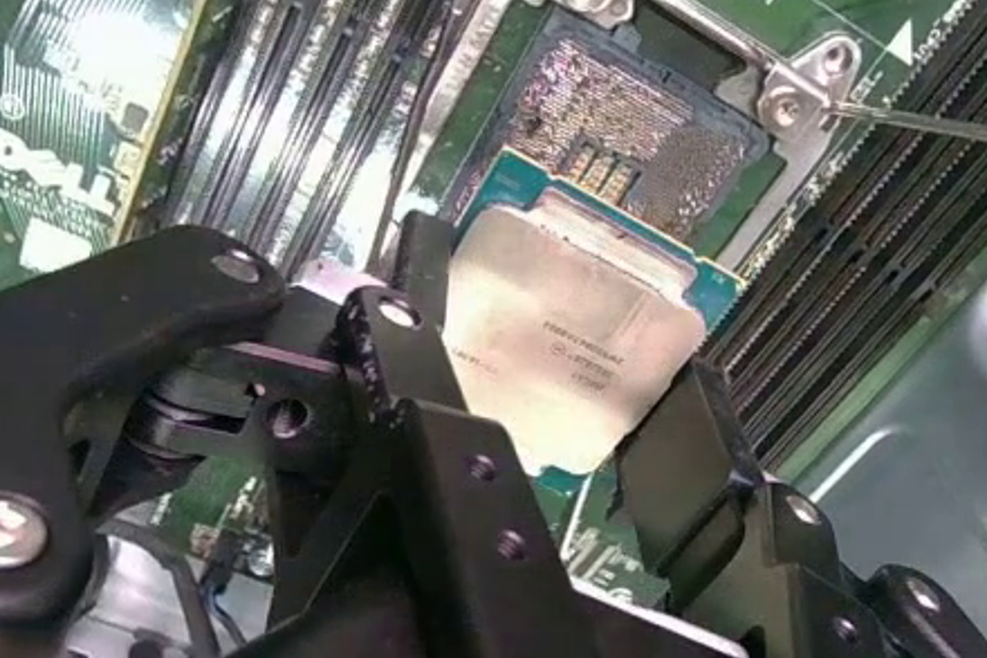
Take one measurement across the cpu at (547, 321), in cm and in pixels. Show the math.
Real size ≈ 4.3 cm
Edges: (451, 264), (662, 391)
Apparent size = √((662 − 451)² + (391 − 264)²) = 246 px
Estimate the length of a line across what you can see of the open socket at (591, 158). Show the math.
Real size ≈ 5.2 cm
Edges: (495, 104), (709, 224)
Apparent size = √((709 − 495)² + (224 − 104)²) = 245 px
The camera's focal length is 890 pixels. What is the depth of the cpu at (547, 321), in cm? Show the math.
Depth = focal length × real size / apparent size = 890 × 4.3 / 246 = 15.6 cm
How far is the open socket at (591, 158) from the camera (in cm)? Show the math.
Depth = focal length × real size / apparent size = 890 × 5.2 / 245 = 18.9 cm
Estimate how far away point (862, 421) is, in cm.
22.0
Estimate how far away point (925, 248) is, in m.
0.195
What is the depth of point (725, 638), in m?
0.097
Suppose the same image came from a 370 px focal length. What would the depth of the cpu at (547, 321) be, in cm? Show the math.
Depth = focal length × real size / apparent size = 370 × 4.3 / 246 = 6.5 cm
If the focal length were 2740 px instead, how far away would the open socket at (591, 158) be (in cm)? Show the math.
Depth = focal length × real size / apparent size = 2740 × 5.2 / 245 = 58.2 cm
